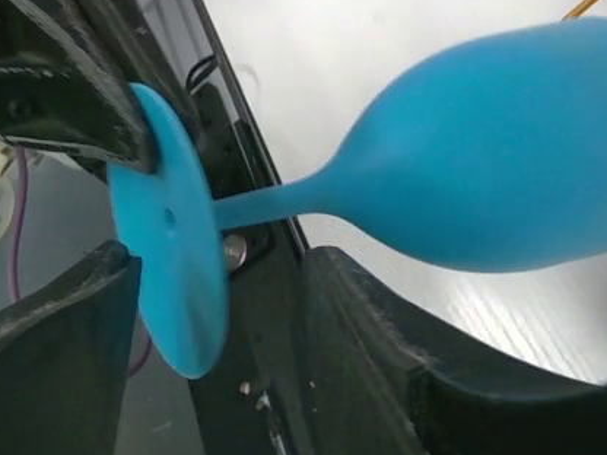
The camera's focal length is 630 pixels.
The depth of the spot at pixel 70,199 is 71.5 centimetres.
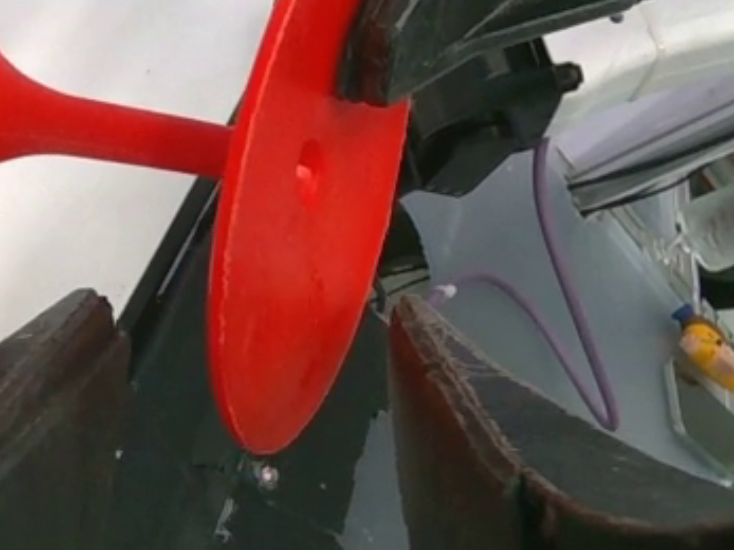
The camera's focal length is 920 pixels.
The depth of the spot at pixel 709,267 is 90.7 centimetres.
